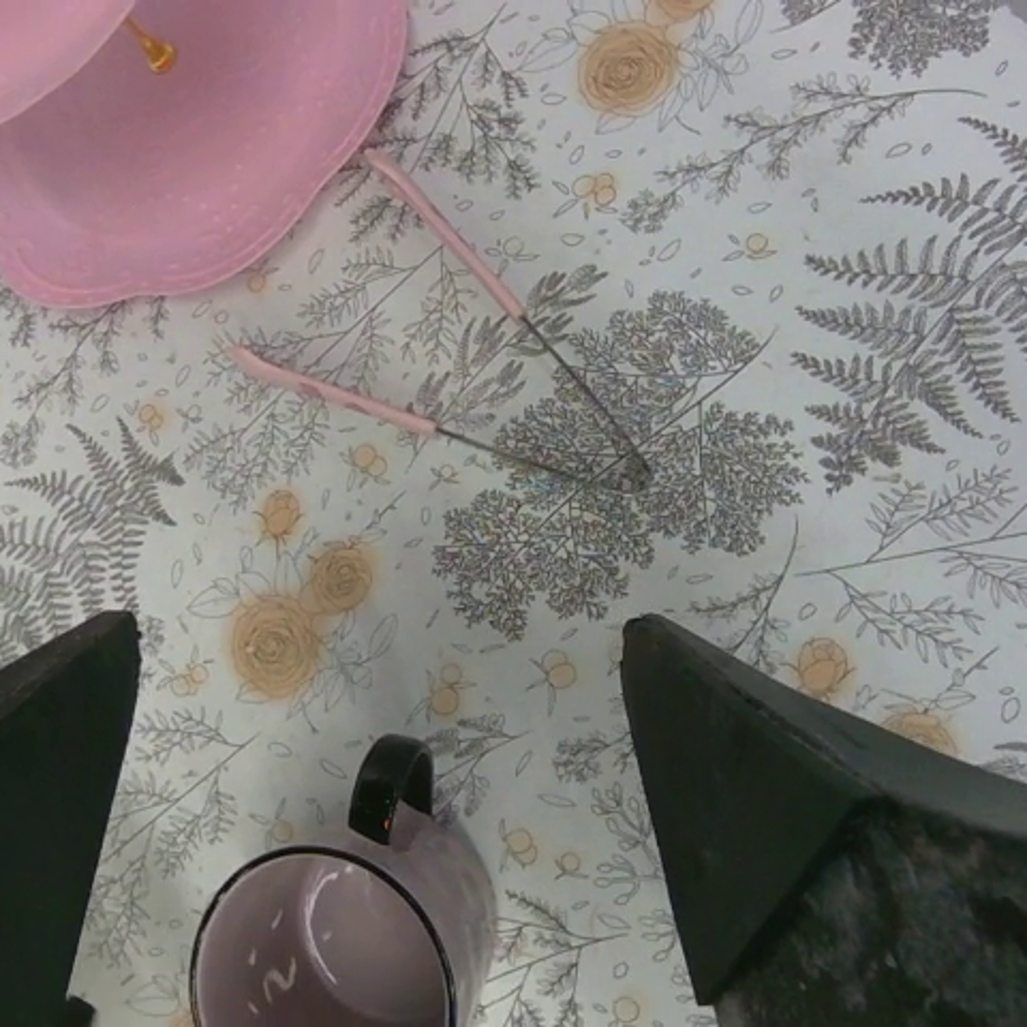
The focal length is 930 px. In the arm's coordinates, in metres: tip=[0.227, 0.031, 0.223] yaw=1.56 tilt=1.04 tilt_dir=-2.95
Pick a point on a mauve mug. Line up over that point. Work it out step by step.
Mauve mug: pixel (328, 942)
Spot straight below the gripper: (568, 643)
Offset right in the image ≈ -0.088 m
Offset up in the image ≈ -0.111 m
Image right, in the arm's axes = (cos(yaw), sin(yaw)) = (cos(1.56), sin(1.56)) = (0.011, 1.000)
Image up, in the arm's axes = (-sin(yaw), cos(yaw)) = (-1.000, 0.011)
Move = offset right × image right + offset up × image up = -0.088 × (0.011, 1.000) + (-0.111) × (-1.000, 0.011) = (0.110, -0.089) m
Goal = tip + move = (0.227, 0.031) + (0.110, -0.089) = (0.337, -0.058) m
Distance to move = √(0.110² + (-0.089)²) = 0.141 m
Lined up to begin with (within 0.02 m)? 0.141 ≥ 0.02, so no
